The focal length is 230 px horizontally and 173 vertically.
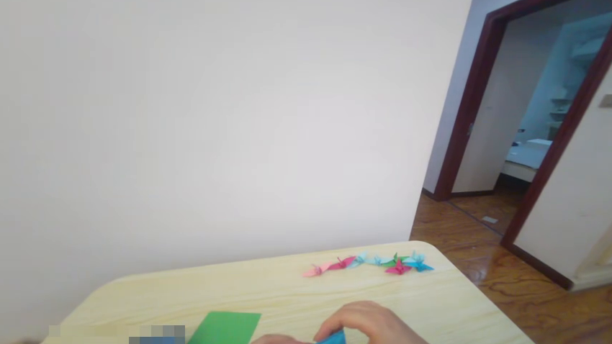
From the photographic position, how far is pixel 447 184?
217.4cm

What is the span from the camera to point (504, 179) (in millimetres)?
2307

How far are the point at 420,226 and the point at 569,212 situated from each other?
0.937 meters

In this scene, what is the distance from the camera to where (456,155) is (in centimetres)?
203.0

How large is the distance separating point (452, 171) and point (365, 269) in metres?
2.110

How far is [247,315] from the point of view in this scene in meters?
0.455

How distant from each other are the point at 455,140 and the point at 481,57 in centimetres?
90.5

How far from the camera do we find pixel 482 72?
5.497 ft

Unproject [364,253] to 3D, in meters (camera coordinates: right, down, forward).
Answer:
(0.153, 0.280, 0.570)

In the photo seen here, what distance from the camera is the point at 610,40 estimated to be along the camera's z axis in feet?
2.718

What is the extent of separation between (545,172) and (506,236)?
2.215ft

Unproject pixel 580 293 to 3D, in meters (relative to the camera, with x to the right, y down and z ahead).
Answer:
(1.465, 0.871, 0.980)

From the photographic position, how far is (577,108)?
95.9cm

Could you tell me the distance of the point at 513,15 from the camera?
1436mm

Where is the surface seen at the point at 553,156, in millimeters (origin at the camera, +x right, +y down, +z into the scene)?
(1460, -121, 1109)

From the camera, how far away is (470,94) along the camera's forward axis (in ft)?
5.901

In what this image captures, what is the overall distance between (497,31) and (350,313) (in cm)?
249.3

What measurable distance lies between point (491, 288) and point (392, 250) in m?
1.103
